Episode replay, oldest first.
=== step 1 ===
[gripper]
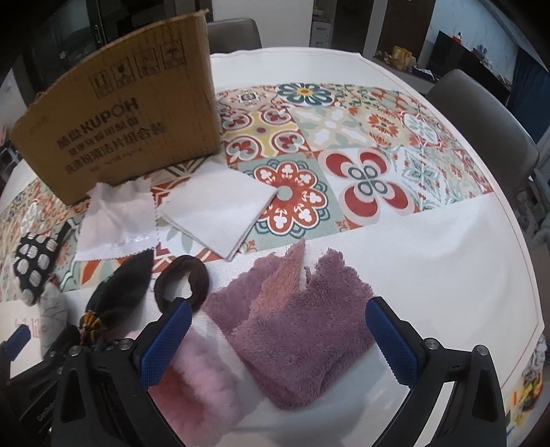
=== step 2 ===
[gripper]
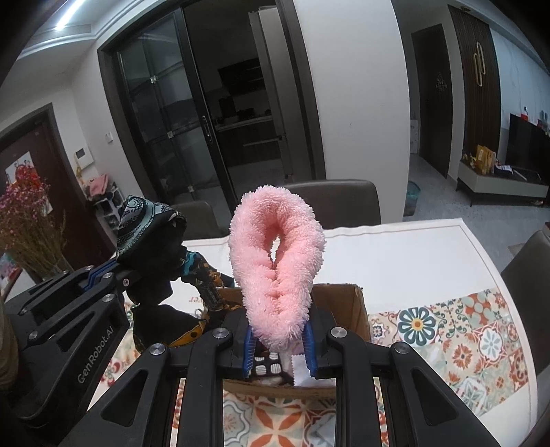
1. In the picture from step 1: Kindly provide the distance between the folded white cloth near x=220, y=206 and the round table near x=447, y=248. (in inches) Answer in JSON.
{"answer_in": 9.2}
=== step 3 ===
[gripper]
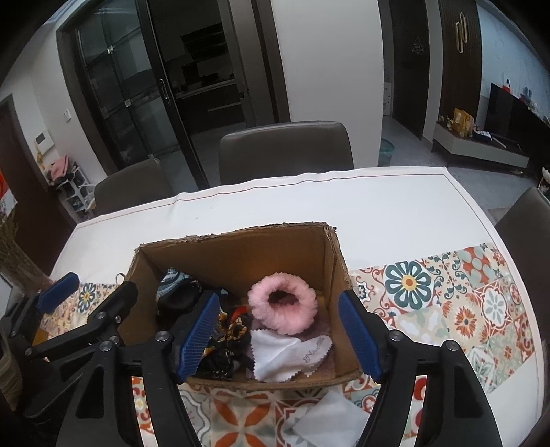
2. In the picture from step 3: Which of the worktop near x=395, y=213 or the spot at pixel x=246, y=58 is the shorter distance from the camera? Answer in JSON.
{"answer": "worktop near x=395, y=213"}
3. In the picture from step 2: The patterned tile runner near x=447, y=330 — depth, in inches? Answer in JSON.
{"answer_in": 12.0}
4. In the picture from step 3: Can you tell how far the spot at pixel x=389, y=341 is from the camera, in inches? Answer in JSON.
{"answer_in": 2.8}
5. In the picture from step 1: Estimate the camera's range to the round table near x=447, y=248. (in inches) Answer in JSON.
{"answer_in": 6.8}
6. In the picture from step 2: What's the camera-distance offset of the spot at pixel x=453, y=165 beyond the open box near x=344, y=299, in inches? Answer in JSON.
{"answer_in": 61.6}
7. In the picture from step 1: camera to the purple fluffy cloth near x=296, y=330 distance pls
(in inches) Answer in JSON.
{"answer_in": 4.6}
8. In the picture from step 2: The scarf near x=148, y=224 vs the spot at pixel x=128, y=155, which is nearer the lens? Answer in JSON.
{"answer": "scarf near x=148, y=224"}
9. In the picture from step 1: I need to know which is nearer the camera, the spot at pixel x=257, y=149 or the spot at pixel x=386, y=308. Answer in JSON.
{"answer": "spot at pixel x=386, y=308"}
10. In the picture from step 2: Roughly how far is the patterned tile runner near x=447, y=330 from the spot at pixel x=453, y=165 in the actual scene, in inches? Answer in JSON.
{"answer_in": 104.8}
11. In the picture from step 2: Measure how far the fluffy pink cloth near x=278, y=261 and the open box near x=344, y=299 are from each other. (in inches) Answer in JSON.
{"answer_in": 9.7}
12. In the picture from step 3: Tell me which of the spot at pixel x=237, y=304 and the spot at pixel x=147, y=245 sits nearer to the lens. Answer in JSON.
{"answer": "spot at pixel x=147, y=245"}
